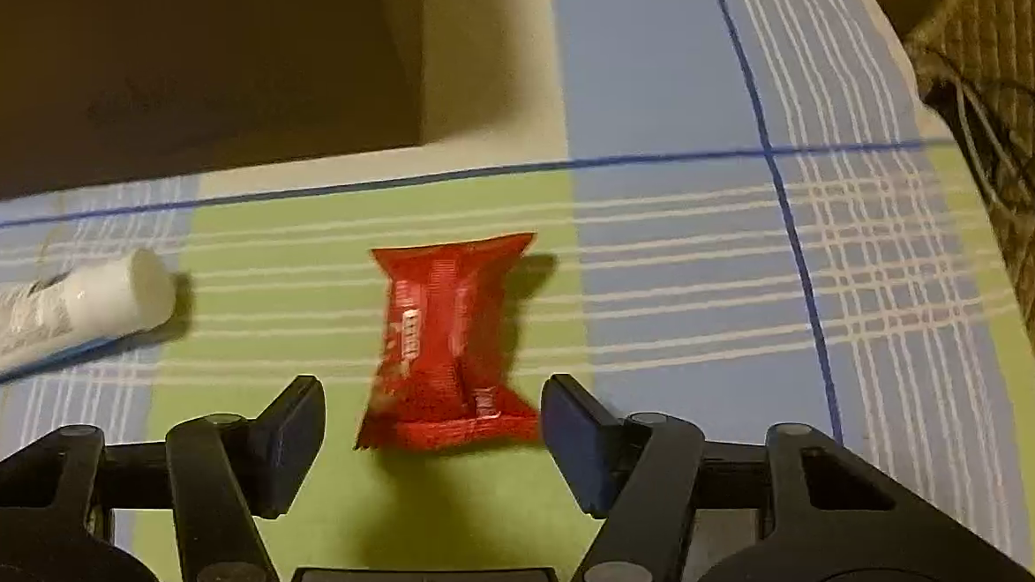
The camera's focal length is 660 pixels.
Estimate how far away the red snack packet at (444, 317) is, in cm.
19.2
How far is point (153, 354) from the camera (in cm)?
22.2
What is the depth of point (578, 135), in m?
0.236
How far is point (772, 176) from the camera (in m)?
0.213
